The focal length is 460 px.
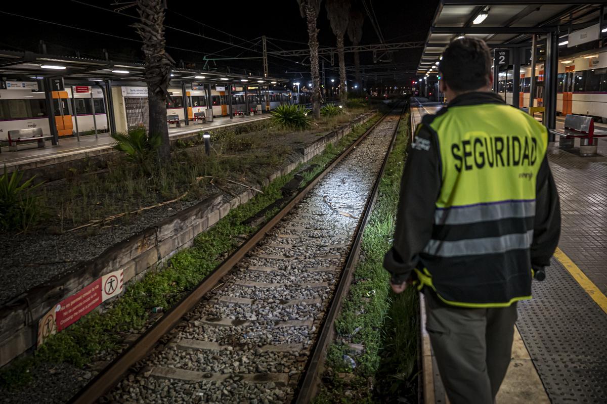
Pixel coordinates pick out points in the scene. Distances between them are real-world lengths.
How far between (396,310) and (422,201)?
9.61ft

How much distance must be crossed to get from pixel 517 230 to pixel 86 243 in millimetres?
5493

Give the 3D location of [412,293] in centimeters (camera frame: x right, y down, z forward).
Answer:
(117, 98, 498)

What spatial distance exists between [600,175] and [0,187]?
35.8 ft

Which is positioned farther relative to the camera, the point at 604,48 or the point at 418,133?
the point at 604,48

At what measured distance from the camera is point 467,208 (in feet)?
6.67

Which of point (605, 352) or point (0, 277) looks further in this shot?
point (0, 277)

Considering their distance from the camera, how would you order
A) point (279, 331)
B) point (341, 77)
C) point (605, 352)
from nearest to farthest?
point (605, 352)
point (279, 331)
point (341, 77)

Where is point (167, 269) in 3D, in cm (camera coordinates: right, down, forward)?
(-181, 90, 615)

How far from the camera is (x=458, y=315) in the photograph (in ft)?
6.93

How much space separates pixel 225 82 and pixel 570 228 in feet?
108

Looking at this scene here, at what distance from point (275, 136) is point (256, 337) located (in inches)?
615

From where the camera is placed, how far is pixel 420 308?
440 centimetres

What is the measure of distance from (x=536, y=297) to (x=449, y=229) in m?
2.94

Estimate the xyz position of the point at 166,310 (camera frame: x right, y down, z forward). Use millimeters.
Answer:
(-1496, 1179, 5047)

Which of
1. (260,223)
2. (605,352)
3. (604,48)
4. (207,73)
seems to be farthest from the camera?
(207,73)

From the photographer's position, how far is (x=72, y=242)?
6066 millimetres

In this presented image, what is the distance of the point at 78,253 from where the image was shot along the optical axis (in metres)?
5.67

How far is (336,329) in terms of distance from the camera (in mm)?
4500

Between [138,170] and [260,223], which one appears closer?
[260,223]

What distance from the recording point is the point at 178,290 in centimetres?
557

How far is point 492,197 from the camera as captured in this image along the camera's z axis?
2.03 meters

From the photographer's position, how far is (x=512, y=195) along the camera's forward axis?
2.06 metres
